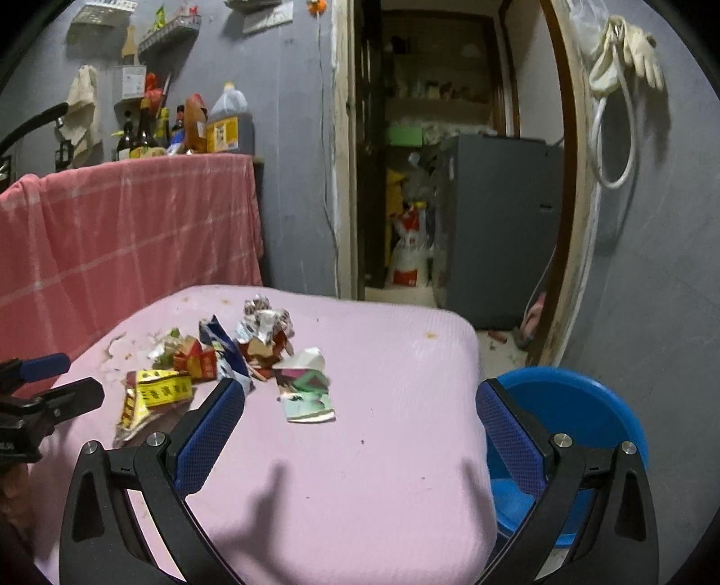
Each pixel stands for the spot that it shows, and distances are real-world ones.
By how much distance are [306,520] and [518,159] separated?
118.5 cm

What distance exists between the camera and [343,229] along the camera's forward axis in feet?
2.441

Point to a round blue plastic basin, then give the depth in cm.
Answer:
(580, 409), 28.8 cm

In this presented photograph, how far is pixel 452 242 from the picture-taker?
1.064 meters

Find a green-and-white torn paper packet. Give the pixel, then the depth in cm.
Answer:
(305, 391), 20.6 cm

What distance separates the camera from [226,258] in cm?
58.4

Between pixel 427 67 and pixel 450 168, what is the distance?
3.820 ft

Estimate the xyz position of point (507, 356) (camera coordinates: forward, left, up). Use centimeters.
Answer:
(101.2, -62.4, -23.2)

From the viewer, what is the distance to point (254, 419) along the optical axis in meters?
0.175

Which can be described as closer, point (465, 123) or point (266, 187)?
point (266, 187)

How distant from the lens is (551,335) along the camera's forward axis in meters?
0.762

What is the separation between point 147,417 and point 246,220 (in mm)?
593

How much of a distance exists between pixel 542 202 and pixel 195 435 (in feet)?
4.041

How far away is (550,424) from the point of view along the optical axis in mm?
331

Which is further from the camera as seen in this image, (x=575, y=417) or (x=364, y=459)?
(x=575, y=417)

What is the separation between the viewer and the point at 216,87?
595mm

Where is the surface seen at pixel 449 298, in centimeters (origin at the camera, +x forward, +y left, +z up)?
(114.2, -39.4, 0.9)

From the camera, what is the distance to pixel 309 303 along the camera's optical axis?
1.199 ft

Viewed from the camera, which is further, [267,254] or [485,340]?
[485,340]
